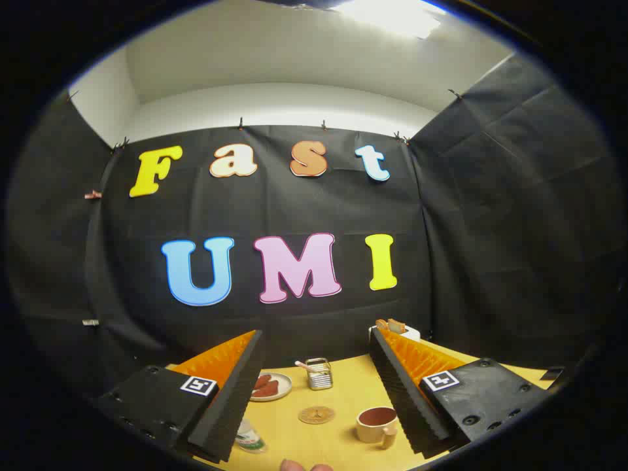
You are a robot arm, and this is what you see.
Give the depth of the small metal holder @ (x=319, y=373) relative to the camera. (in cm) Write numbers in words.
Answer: fifty-two centimetres
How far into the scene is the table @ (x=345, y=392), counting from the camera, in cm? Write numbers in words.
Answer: forty-five centimetres
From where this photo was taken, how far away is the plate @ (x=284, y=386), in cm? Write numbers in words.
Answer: forty-nine centimetres
